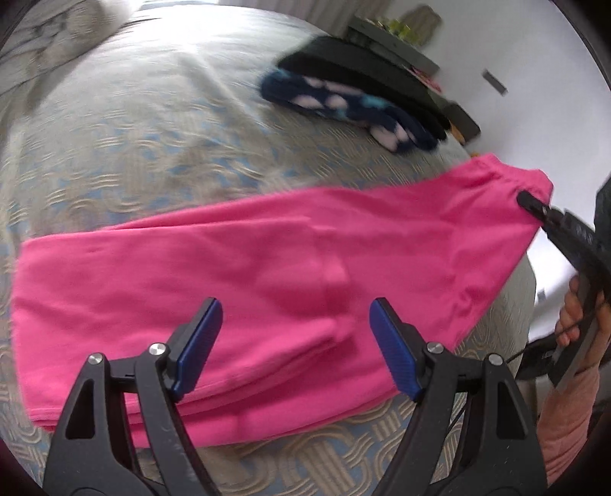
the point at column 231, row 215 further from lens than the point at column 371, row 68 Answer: Nope.
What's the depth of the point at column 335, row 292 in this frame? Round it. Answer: 17cm.
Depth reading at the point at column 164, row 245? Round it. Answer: 15cm.
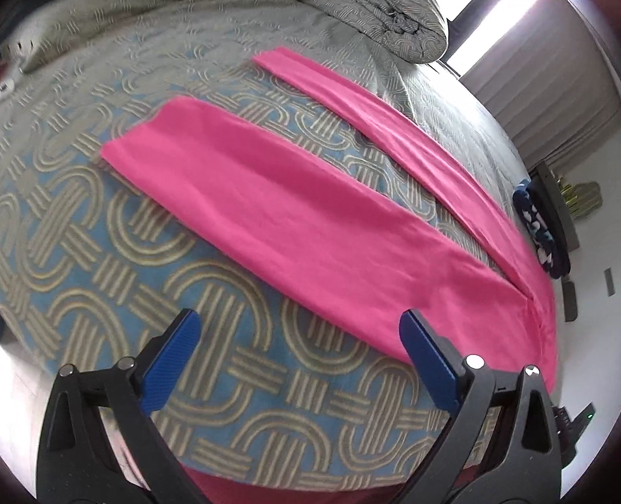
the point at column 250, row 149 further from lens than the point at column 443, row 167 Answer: Nope.
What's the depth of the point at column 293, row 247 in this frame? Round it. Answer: 15cm.
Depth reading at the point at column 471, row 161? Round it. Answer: 41cm.
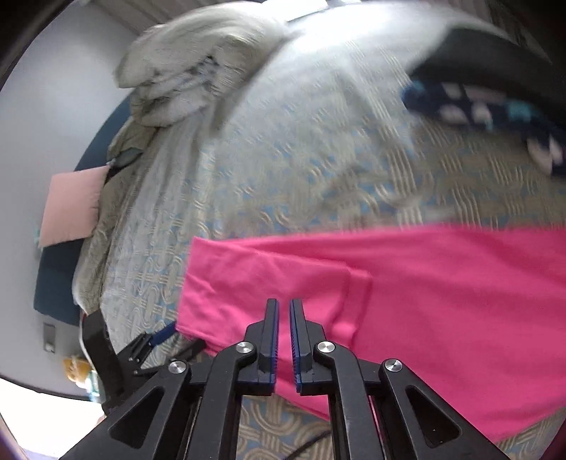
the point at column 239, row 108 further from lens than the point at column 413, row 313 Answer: Yep.
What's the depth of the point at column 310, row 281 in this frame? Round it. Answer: 20cm.
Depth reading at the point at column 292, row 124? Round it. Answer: 32cm.
